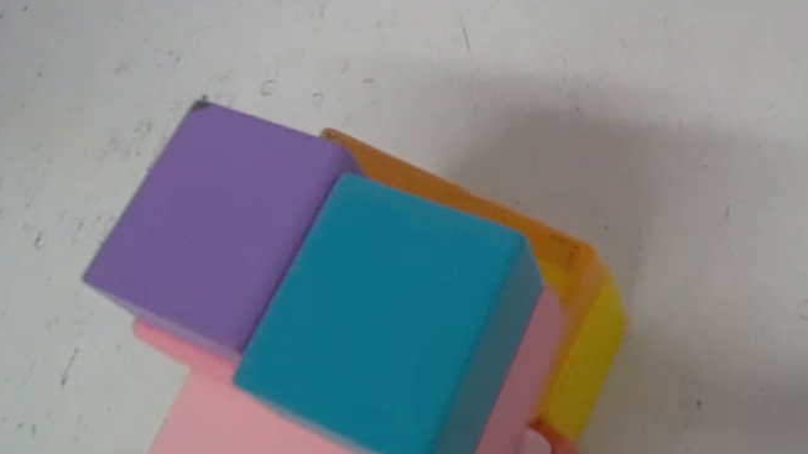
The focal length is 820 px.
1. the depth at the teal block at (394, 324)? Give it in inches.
3.9 inches
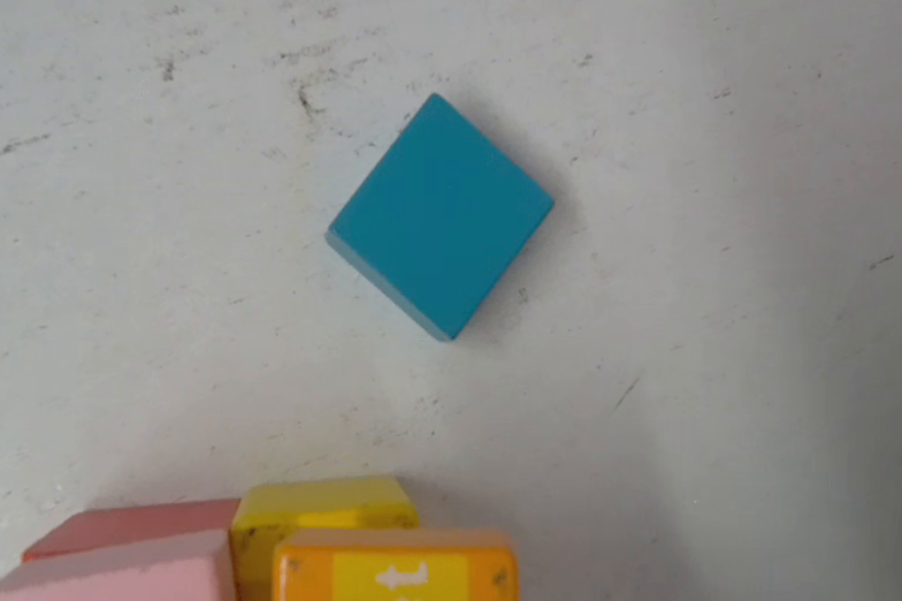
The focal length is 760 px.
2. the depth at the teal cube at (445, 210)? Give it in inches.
5.2 inches
